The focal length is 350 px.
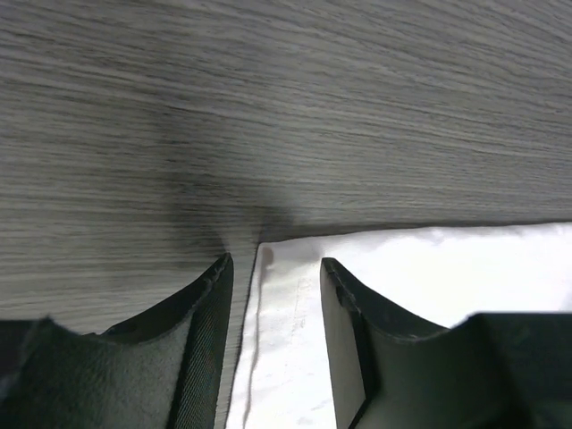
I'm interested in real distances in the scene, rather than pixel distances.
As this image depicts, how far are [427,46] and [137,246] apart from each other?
0.481 ft

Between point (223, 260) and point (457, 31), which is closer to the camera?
point (223, 260)

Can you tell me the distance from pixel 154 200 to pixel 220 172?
27 mm

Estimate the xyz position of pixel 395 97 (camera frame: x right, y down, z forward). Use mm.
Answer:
(48, -52, 154)

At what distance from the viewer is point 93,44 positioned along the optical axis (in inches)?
4.11

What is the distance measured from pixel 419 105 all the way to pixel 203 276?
12.3 centimetres

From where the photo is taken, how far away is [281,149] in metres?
0.143

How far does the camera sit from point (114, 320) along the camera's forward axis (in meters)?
0.145

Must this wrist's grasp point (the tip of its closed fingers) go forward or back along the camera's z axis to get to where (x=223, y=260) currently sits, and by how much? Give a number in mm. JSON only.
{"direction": "back", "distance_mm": 19}

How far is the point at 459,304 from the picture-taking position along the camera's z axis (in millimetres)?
240

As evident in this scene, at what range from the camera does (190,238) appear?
14.3cm

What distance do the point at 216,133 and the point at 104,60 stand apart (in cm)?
4.2

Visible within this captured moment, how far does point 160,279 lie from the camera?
0.476 ft

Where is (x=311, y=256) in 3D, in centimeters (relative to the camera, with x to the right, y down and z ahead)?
(1.2, 2.0, 17.2)

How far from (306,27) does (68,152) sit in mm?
93

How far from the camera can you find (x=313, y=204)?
0.160 meters

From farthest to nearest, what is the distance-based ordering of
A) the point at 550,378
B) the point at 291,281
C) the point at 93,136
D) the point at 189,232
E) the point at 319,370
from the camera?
the point at 319,370 → the point at 291,281 → the point at 189,232 → the point at 93,136 → the point at 550,378

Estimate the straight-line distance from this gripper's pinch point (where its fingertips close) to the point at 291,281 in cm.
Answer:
2.9

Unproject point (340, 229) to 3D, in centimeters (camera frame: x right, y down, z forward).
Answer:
(2.7, 0.6, 17.3)

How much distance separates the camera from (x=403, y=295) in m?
0.211

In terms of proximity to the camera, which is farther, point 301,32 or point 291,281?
point 291,281

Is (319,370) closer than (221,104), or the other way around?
(221,104)

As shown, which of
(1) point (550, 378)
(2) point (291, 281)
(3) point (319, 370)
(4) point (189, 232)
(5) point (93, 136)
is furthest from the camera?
(3) point (319, 370)

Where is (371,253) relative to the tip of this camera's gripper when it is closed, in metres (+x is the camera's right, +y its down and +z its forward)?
(0.048, 0.001, 0.036)

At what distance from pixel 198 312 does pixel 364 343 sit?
4.0cm

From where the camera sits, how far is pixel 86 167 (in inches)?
4.62

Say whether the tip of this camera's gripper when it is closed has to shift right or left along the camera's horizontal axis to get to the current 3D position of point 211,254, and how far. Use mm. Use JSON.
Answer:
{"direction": "left", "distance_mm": 29}
